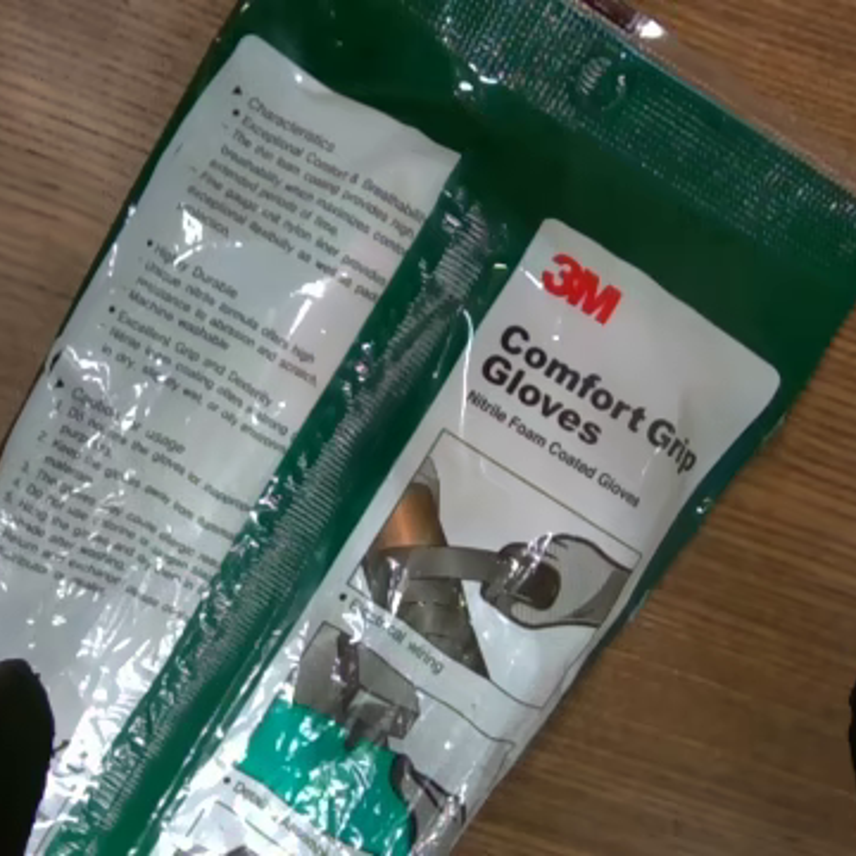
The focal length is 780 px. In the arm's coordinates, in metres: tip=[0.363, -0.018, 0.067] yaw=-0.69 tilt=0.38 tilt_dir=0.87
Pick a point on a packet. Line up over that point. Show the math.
Packet: pixel (479, 281)
Going straight down, the gripper lands at: (445, 572)
Error right in the picture ≈ 0.006 m
Error up in the picture ≈ 0.058 m
Picture right, in the arm's axes = (cos(yaw), sin(yaw)) = (cos(-0.69), sin(-0.69)) = (0.771, -0.637)
Picture up, in the arm's axes = (-sin(yaw), cos(yaw)) = (0.637, 0.771)
Move = error right × picture right + error up × picture up = 0.006 × (0.771, -0.637) + 0.058 × (0.637, 0.771) = (0.042, 0.041) m
New position = tip + move = (0.363, -0.018) + (0.042, 0.041) = (0.405, 0.023) m
Length of the move = √(0.042² + 0.041²) = 0.059 m
Lined up already (within 0.02 m)? 0.059 ≥ 0.02, so no
